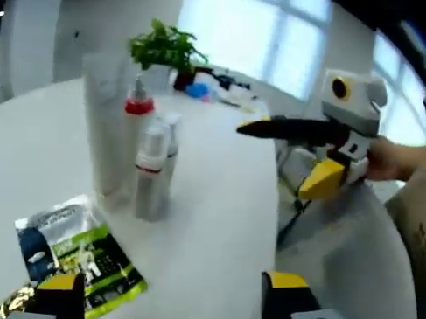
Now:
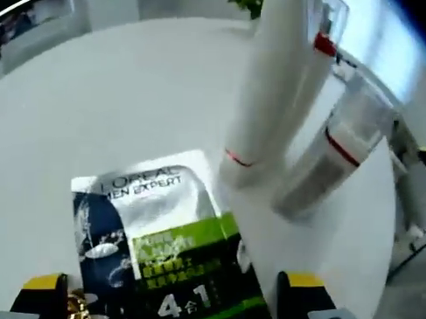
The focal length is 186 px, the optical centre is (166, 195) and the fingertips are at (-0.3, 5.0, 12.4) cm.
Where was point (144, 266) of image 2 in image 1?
[61, 260]
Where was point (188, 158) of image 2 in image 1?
[78, 199]
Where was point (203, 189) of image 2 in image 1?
[88, 214]
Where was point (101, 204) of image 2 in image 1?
[34, 232]
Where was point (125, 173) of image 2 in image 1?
[45, 213]
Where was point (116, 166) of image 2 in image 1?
[39, 210]
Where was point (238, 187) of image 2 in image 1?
[113, 210]
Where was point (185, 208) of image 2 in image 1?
[79, 226]
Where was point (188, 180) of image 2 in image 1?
[79, 211]
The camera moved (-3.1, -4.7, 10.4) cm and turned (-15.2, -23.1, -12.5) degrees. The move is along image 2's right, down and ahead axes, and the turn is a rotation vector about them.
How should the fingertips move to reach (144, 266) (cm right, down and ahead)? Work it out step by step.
In image 1: (61, 260)
Lens distortion: noticeable, but triangulation still works here
Corrected for the turn = (61, 260) rotated by (15.2, 23.1, 12.5) degrees = (143, 191)
Disparity in y = 191 - 266 = -75 px
Pixels from centre = 191 - 195 = -4 px
Depth = (focal length * move down - pixels from centre * move ahead) / disparity = (186 * (-4.7) - (-4) * 10.4) / (-75) = (-874.2 - (-41.6)) / (-75) = -832.6 / (-75) = 11.1 cm
Right of the camera ≈ -1.4 cm
Down from the camera ≈ 4.4 cm
From the fingertips = (right, down, depth) - fingertips = (-1.4, 4.4, 11.1) - (-0.3, 5.0, 12.4) = (-1.1, -0.6, -1.3) cm
Between the fingers? yes
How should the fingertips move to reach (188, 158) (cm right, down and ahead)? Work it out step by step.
In image 1: (78, 199)
Lens distortion: too large to triangulate
Depth ≈ 16.3 cm
Right of the camera = (x - centre x) * depth / focal length = (188 - 166) * 16.3 / 186 = 1.9 cm
Down from the camera = (y - centre y) * depth / focal length = (158 - 195) * 16.3 / 186 = -3.2 cm
From the fingertips = (right, down, depth) - fingertips = (1.9, -3.2, 16.3) - (-0.3, 5.0, 12.4) = (2.2, -8.2, 3.9) cm
Between the fingers? no
